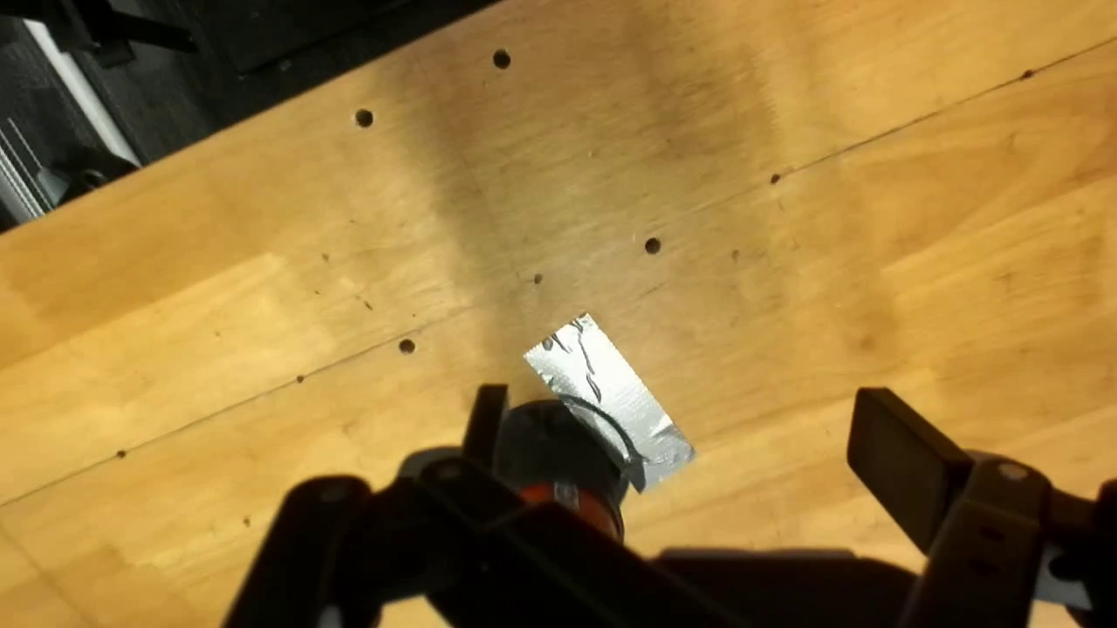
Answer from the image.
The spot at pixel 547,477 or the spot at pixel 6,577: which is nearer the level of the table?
spot at pixel 6,577
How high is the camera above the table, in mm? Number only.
363
